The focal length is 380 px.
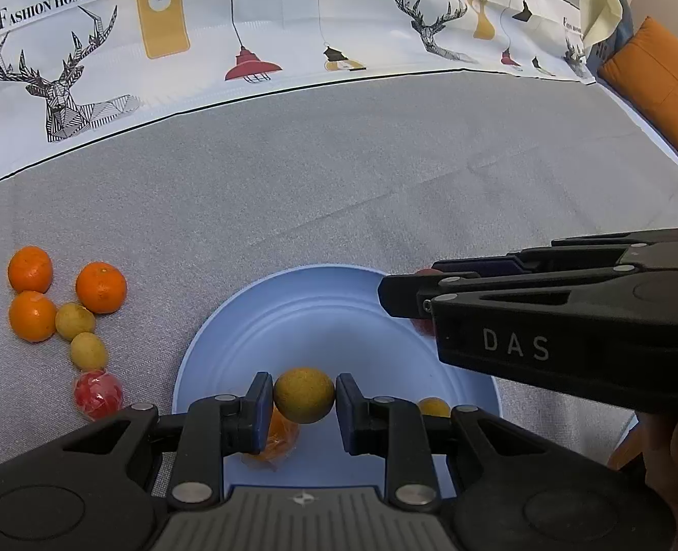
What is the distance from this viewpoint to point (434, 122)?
45.6 centimetres

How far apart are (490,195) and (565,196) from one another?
0.137 metres

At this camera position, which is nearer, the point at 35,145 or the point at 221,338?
the point at 221,338

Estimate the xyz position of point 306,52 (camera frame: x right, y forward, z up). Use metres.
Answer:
(-0.042, 0.494, 0.330)

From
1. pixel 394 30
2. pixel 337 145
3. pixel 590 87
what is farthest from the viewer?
pixel 590 87

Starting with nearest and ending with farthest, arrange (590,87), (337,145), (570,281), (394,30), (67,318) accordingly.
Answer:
(570,281)
(67,318)
(337,145)
(394,30)
(590,87)

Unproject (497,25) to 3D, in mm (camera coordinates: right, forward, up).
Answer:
(363, 659, 554)

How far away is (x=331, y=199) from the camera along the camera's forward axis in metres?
0.339

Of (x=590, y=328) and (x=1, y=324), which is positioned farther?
(x=1, y=324)

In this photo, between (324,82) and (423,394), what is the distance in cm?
41.4

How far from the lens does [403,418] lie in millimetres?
92

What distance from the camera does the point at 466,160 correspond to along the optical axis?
1.372ft

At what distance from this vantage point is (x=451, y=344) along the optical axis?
0.105 meters

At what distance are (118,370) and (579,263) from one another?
267 mm

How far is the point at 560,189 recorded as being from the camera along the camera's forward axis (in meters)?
0.432

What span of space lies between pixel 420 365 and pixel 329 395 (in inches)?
5.39

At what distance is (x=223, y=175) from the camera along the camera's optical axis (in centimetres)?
33.3

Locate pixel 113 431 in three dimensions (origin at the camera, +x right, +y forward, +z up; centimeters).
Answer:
(-5.5, 7.6, -3.8)

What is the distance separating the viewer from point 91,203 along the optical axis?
28.7 centimetres

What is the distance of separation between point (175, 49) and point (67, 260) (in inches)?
13.07

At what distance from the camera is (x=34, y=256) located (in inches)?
8.52

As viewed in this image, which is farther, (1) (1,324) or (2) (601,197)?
(2) (601,197)

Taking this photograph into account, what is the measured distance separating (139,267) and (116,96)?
0.278 metres
